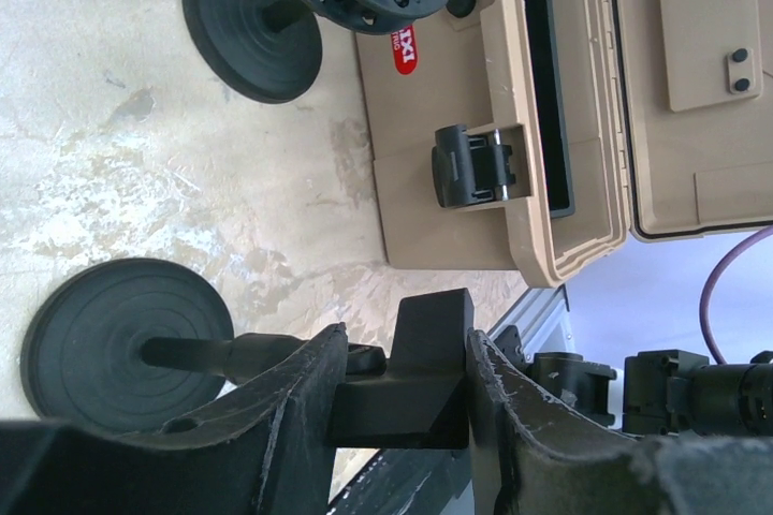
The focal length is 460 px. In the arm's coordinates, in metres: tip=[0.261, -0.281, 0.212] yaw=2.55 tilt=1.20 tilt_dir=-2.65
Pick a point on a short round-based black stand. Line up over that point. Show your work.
Short round-based black stand: pixel (129, 343)
Going straight down, the gripper lands at: (392, 336)
Offset right in the picture ≈ -0.017 m
Offset up in the picture ≈ -0.009 m
Picture right, in the arm's axes = (cos(yaw), sin(yaw)) = (cos(2.55), sin(2.55)) = (-0.830, 0.558)
Picture up, in the arm's axes = (-sin(yaw), cos(yaw)) = (-0.558, -0.830)
Move = offset right * picture right + offset up * picture up = -0.017 * (-0.830, 0.558) + (-0.009) * (-0.558, -0.830) = (0.019, -0.002) m
Target = tip + move = (0.261, -0.281) + (0.019, -0.002) = (0.280, -0.283) m
Distance to move = sqrt(0.019^2 + (-0.002)^2) = 0.019 m
Lined up already (within 0.02 m)? 0.019 < 0.02, so yes
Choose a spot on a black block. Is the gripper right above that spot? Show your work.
Black block: pixel (432, 322)
Going straight down, the gripper lands at: (392, 336)
Offset right in the picture ≈ 0.014 m
Offset up in the picture ≈ 0.004 m
Picture right, in the arm's axes = (cos(yaw), sin(yaw)) = (cos(2.55), sin(2.55)) = (-0.830, 0.558)
Picture up, in the arm's axes = (-sin(yaw), cos(yaw)) = (-0.558, -0.830)
Move = offset right * picture right + offset up * picture up = 0.014 * (-0.830, 0.558) + 0.004 * (-0.558, -0.830) = (-0.014, 0.004) m
Target = tip + move = (0.261, -0.281) + (-0.014, 0.004) = (0.247, -0.277) m
Distance to move = sqrt((-0.014)^2 + 0.004^2) = 0.015 m
Lined up (within 0.02 m)? 0.015 < 0.02, so yes
